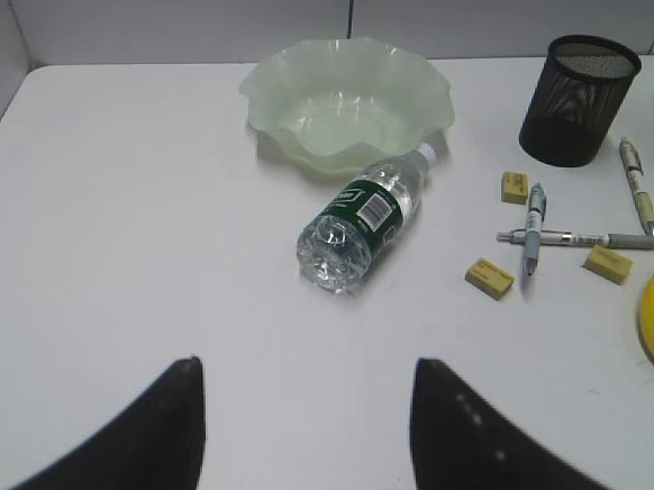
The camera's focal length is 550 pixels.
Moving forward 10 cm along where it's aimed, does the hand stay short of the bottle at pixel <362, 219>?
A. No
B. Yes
B
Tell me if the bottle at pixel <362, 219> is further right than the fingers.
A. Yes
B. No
A
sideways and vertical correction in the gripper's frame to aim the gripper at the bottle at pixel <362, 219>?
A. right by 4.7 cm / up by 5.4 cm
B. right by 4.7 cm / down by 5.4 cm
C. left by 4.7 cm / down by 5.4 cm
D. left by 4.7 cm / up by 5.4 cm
B
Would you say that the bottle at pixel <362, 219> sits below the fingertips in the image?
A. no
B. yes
A
